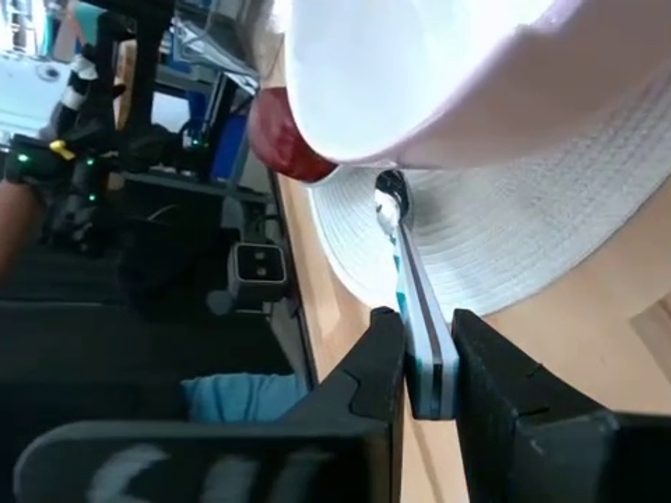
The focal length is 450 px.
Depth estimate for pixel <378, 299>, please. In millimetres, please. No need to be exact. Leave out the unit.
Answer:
286
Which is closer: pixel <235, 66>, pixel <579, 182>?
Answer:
pixel <579, 182>
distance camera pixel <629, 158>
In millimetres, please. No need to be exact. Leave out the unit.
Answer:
148
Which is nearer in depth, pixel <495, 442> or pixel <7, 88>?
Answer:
pixel <495, 442>
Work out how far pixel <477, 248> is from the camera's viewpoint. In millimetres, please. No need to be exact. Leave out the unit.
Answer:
212
